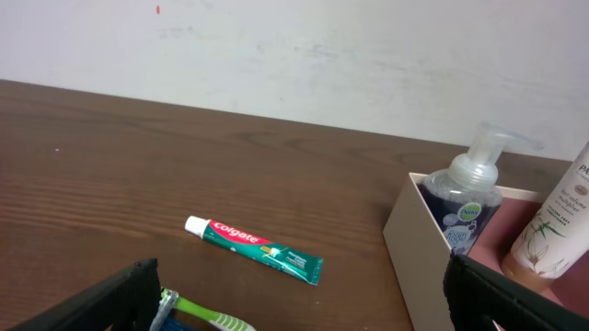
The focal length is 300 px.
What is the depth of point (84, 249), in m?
0.280
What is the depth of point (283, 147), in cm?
51.6
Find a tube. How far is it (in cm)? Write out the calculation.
Position in the image: (299, 265)
Edges: (185, 225), (319, 272)
Size in the image = √((319 - 185)² + (272 - 225)²) = 142 px
Physical size ≈ 14.6 cm
Distance from the camera = focal length × physical size / size in the image = 300 × 14.6 / 142 = 30.8 cm
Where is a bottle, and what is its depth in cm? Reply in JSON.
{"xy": [461, 194], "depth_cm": 28.4}
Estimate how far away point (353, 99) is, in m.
0.597
